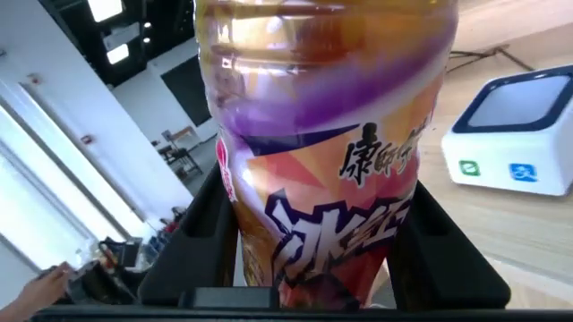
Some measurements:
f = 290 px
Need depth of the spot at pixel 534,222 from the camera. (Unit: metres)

around 0.233m

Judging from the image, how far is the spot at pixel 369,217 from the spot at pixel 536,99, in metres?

around 0.271m

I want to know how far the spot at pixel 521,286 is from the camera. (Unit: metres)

around 0.205m

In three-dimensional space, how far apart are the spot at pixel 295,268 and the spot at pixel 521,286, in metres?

around 0.212m

